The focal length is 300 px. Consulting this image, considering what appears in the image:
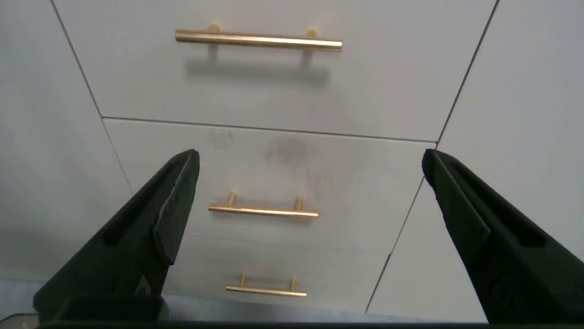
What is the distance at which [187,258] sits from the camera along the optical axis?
54.8 cm

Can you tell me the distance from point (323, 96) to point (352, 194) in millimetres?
156

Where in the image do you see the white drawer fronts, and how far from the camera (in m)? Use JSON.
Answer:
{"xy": [273, 164], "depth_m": 0.382}

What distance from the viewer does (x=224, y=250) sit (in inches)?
20.50

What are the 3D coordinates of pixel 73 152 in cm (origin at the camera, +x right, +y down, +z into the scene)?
(-28.6, -1.6, 38.8)

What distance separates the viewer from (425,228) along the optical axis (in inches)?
17.73

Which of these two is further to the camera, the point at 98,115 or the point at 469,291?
the point at 469,291

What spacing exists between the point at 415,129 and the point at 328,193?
0.466 feet

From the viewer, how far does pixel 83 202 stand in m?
0.460

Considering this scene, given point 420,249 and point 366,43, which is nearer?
point 366,43

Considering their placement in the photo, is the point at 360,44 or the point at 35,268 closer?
the point at 360,44

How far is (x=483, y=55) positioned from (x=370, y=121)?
0.121m

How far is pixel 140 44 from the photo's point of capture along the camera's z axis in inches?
11.29

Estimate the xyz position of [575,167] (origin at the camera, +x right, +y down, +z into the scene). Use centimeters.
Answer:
(34.9, 0.4, 35.8)

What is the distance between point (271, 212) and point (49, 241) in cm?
46.1

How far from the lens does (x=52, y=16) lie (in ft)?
0.897

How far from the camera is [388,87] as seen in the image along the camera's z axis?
11.94 inches

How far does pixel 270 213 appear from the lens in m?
0.420
